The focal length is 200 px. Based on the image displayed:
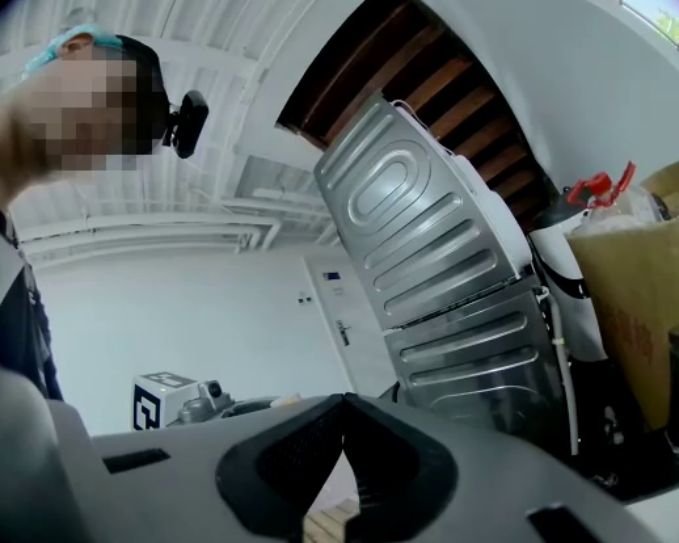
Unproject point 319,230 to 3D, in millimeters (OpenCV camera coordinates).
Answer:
(-293, -597, 2837)

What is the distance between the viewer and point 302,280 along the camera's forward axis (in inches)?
93.32

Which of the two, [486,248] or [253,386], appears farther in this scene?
[253,386]

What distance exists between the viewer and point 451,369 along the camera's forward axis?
50.7 cm

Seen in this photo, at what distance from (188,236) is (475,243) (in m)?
2.250

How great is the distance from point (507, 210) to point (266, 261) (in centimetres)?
219.7

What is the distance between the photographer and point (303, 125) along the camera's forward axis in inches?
51.34

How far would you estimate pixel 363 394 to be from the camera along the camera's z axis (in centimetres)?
204.1

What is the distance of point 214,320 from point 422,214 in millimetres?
1824

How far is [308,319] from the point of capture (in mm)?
2153

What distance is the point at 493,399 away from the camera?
15.99 inches

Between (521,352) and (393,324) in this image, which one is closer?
(521,352)

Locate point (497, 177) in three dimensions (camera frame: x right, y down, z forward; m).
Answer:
(1.358, -0.855, 1.377)

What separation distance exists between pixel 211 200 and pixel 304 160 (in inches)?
38.68

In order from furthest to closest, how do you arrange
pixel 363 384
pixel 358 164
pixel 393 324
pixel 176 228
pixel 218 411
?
pixel 363 384, pixel 176 228, pixel 358 164, pixel 393 324, pixel 218 411

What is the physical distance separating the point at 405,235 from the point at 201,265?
76.77 inches

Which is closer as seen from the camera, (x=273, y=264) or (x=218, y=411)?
(x=218, y=411)

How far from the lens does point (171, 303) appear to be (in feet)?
4.700

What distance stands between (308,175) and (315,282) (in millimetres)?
1243

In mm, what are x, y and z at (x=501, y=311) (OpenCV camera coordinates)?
(417, 95, 414)

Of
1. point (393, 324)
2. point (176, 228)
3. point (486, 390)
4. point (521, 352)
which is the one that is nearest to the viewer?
point (521, 352)

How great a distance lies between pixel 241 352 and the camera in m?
1.592

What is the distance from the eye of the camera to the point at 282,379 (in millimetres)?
1660
